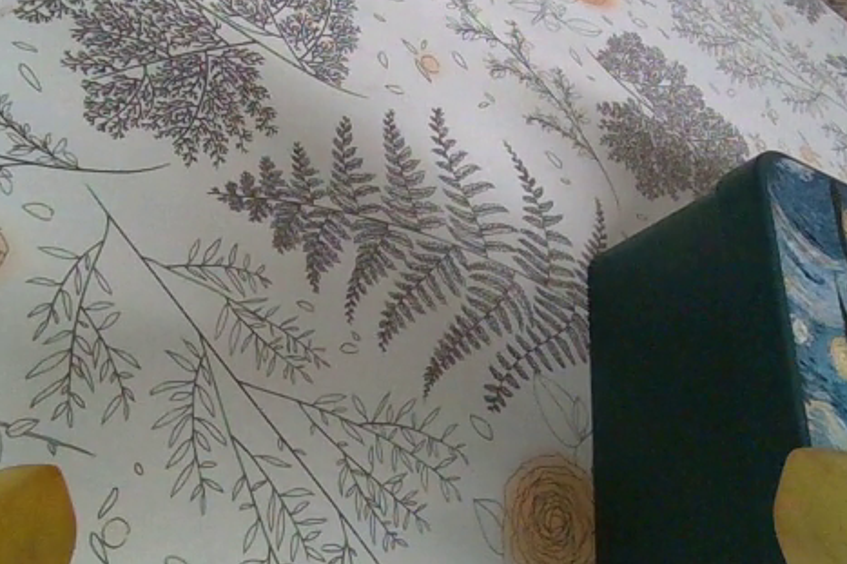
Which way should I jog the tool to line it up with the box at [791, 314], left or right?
right

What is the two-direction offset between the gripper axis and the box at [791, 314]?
9.3 cm to the right, 2.2 cm down

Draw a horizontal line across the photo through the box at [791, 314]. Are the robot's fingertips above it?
no

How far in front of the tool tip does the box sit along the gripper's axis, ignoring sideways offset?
roughly 7.9 cm

